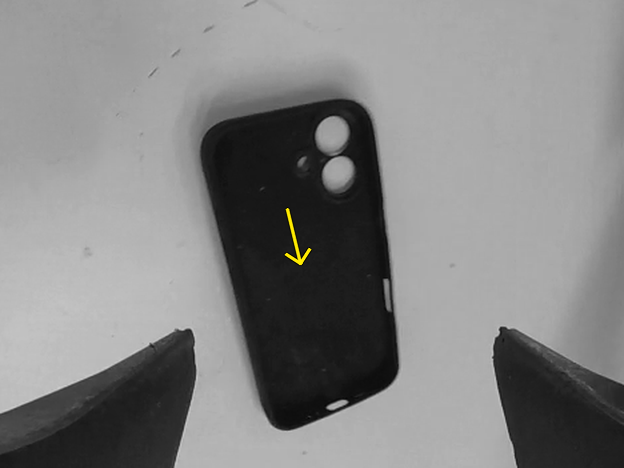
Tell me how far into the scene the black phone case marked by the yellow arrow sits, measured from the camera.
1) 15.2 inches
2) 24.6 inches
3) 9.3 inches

3

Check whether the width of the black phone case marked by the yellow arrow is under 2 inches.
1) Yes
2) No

2

